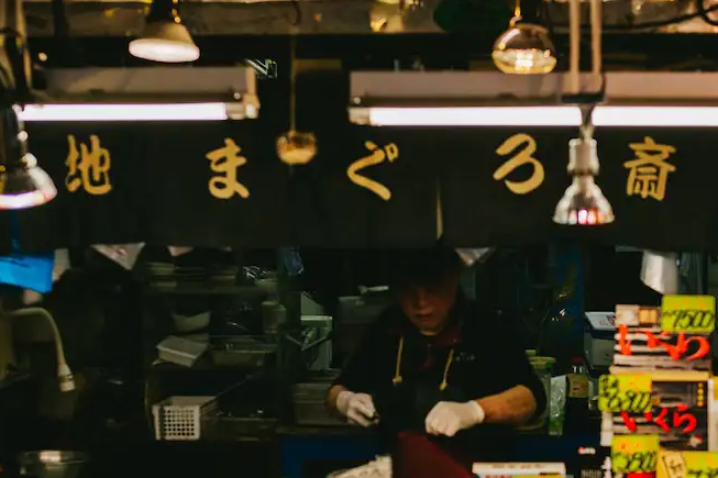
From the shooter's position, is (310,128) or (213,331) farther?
(213,331)

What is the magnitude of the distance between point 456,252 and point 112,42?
2.33 meters

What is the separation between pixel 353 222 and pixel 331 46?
48.0 inches

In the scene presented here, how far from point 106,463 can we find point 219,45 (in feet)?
18.6

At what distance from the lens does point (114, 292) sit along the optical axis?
1118 centimetres

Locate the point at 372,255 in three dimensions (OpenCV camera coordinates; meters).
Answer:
(0.16, 0.19, 10.95)

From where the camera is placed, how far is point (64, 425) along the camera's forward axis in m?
9.65

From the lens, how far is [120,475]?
33.9ft

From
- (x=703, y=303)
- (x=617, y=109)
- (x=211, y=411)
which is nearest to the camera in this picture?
(x=617, y=109)

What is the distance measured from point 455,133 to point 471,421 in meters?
1.82

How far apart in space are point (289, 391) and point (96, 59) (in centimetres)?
499

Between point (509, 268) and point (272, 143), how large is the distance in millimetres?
5935

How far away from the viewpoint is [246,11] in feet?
19.1

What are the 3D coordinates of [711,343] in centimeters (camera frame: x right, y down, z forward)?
(172, 50, 461)

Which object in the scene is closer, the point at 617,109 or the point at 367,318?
the point at 617,109

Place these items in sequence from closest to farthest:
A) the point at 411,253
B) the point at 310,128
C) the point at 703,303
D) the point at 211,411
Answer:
1. the point at 703,303
2. the point at 310,128
3. the point at 411,253
4. the point at 211,411

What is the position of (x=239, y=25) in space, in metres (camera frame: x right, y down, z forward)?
(-0.63, -1.16, 5.82)

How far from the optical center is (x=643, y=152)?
513 cm

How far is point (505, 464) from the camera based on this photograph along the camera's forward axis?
4824 millimetres

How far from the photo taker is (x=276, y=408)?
417 inches

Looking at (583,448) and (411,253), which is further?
(411,253)

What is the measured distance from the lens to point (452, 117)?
3.88m

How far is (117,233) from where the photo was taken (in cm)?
562
